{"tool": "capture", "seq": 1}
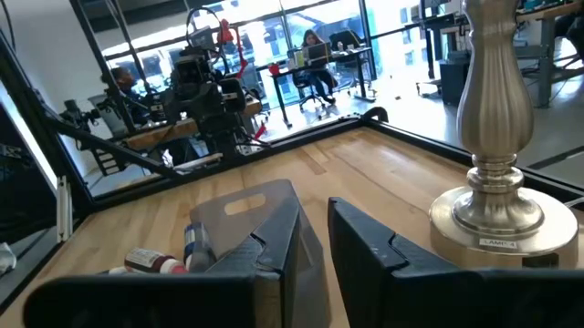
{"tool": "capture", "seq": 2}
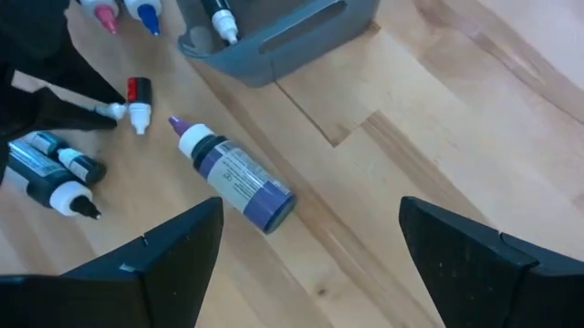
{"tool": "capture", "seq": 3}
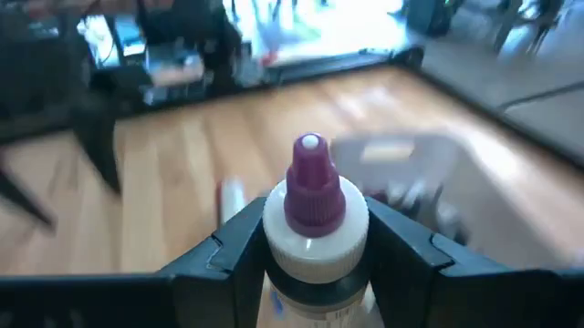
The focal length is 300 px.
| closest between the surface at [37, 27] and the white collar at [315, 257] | the white collar at [315, 257] |
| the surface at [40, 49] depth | 16.1 cm |
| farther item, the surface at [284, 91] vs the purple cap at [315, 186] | the surface at [284, 91] |
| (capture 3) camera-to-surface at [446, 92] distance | 53.9 cm |
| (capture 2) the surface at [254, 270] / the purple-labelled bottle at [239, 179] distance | 7.8 cm |
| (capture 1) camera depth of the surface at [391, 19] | 373.2 cm |
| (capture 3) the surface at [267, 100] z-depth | 53.3 cm |
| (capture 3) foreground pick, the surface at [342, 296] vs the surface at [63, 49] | the surface at [342, 296] |
